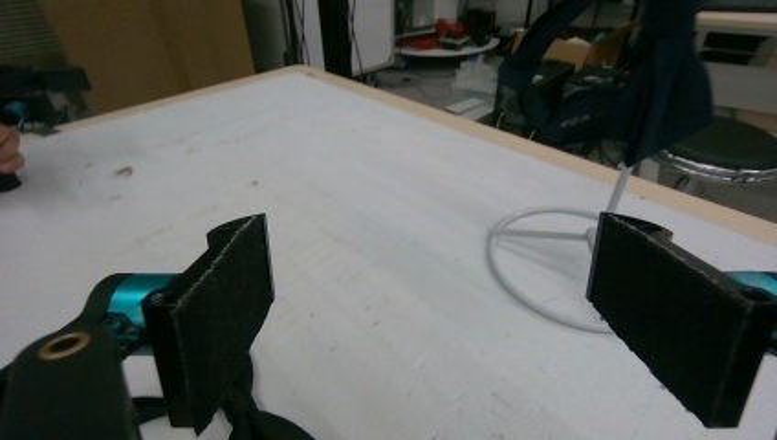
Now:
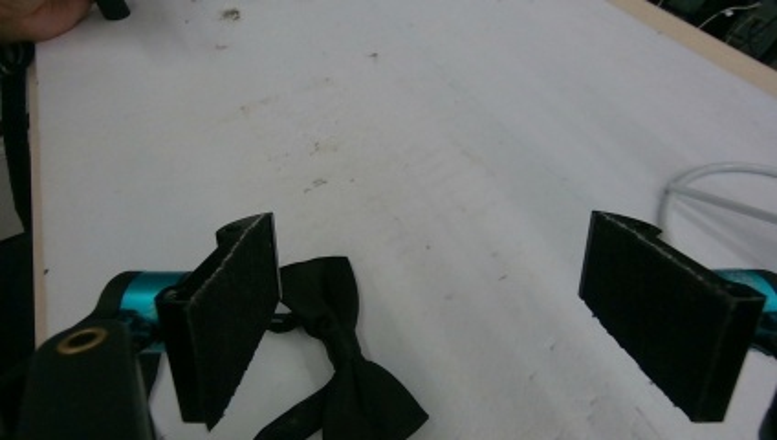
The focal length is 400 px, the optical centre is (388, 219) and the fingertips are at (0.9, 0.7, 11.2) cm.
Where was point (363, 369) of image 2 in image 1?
[259, 418]
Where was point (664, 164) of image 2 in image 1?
[486, 217]
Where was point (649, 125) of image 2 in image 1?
[472, 194]
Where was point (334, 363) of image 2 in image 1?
[232, 422]
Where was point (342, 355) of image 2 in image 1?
[238, 411]
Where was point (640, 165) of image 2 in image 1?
[469, 222]
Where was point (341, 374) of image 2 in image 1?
[239, 429]
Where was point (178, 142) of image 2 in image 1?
[73, 279]
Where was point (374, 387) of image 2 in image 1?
[271, 431]
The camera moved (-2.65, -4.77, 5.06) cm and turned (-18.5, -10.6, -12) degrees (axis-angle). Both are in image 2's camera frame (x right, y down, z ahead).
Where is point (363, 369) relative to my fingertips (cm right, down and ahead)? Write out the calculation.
Same point in image 1: (259, 418)
Lens distortion: small
With the camera's turn undone = (259, 418) rotated by (18.5, 10.6, 12) degrees = (324, 251)
Disparity in y = 251 - 369 = -118 px
Pixels from centre = 251 - 219 = 32 px
Depth = (focal length · move down - pixels from centre · move ahead) / disparity = (400 · (-4.77) - 32 · 5.06) / (-118) = (-1908 - 161.92) / (-118) = -2069.92 / (-118) = 17.5 cm
Right of the camera = (x - centre x) · depth / focal length = (363 - 388) · 17.5 / 400 = -1.1 cm
Down from the camera = (y - centre y) · depth / focal length = (369 - 219) · 17.5 / 400 = 6.6 cm
From the fingertips = (right, down, depth) - fingertips = (-1.1, 6.6, 17.5) - (0.9, 0.7, 11.2) = (-2.0, 5.9, 6.3) cm
Would closing now pinch that exact spot? no
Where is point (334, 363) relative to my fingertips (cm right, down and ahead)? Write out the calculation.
Same point in image 1: (232, 422)
Lens distortion: small
With the camera's turn undone = (232, 422) rotated by (18.5, 10.6, 12) degrees = (301, 249)
Disparity in y = 249 - 363 = -114 px
Pixels from centre = 249 - 219 = 30 px
Depth = (focal length · move down - pixels from centre · move ahead) / disparity = (400 · (-4.77) - 30 · 5.06) / (-114) = (-1908 - 151.8) / (-114) = -2059.8 / (-114) = 18.1 cm
Right of the camera = (x - centre x) · depth / focal length = (334 - 388) · 18.1 / 400 = -2.4 cm
Down from the camera = (y - centre y) · depth / focal length = (363 - 219) · 18.1 / 400 = 6.5 cm
From the fingertips = (right, down, depth) - fingertips = (-2.4, 6.5, 18.1) - (0.9, 0.7, 11.2) = (-3.3, 5.8, 6.9) cm
Would closing now pinch that exact spot? no
